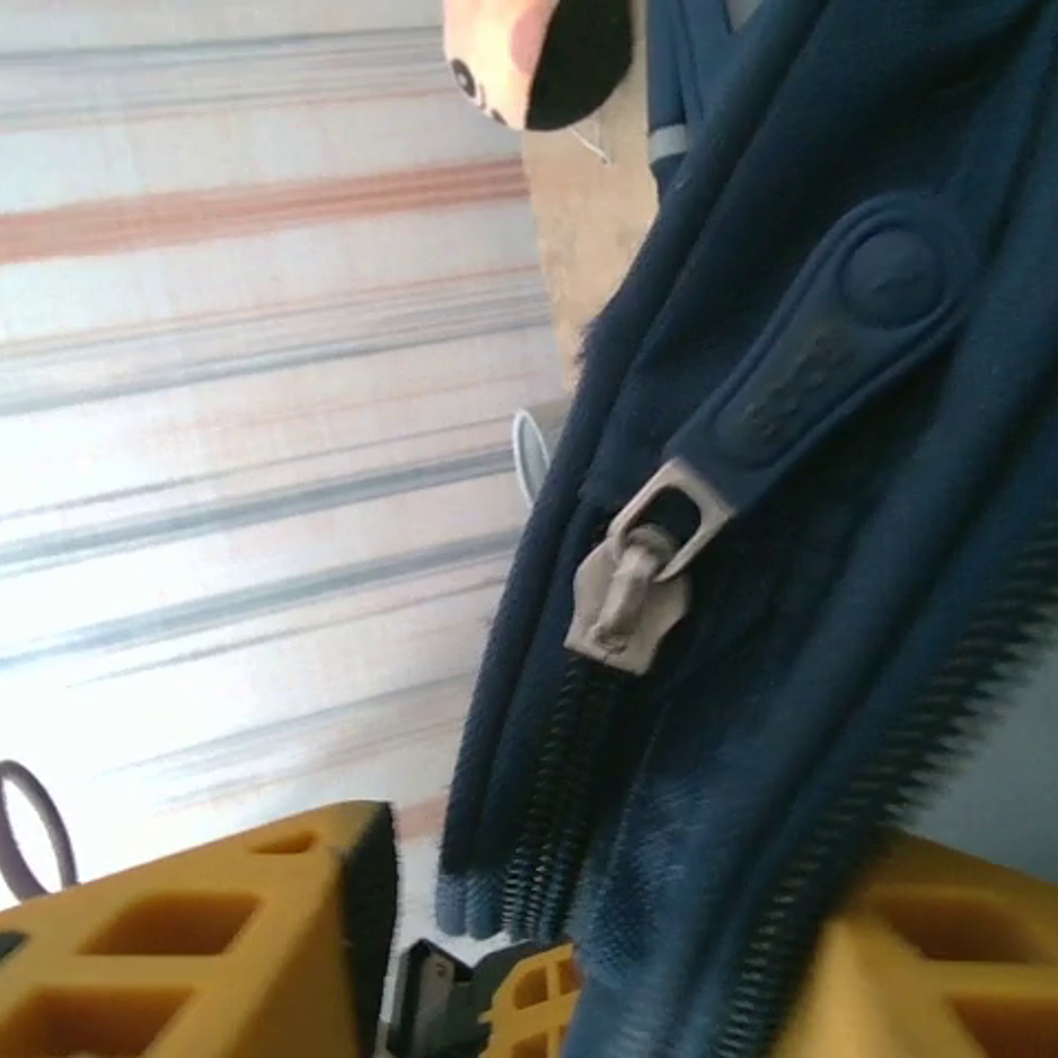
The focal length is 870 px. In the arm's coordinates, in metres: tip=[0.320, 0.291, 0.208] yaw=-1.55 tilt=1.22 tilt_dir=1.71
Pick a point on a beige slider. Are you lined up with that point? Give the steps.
Beige slider: pixel (624, 596)
Going straight down, the gripper lands at: (569, 836)
Gap right in the picture ≈ 0.000 m
Gap up in the picture ≈ 0.031 m
Picture right, in the arm's axes = (cos(yaw), sin(yaw)) = (cos(-1.55), sin(-1.55)) = (0.021, -1.000)
Picture up, in the arm's axes = (-sin(yaw), cos(yaw)) = (1.000, 0.021)
Move = gap right × picture right + gap up × picture up = 0.000 × (0.021, -1.000) + 0.031 × (1.000, 0.021) = (0.031, 0.001) m
Goal = tip + move = (0.320, 0.291) + (0.031, 0.001) = (0.351, 0.292) m
Distance to move = √(0.031² + 0.001²) = 0.031 m
Lined up (within 0.02 m)? 0.031 ≥ 0.02, so no
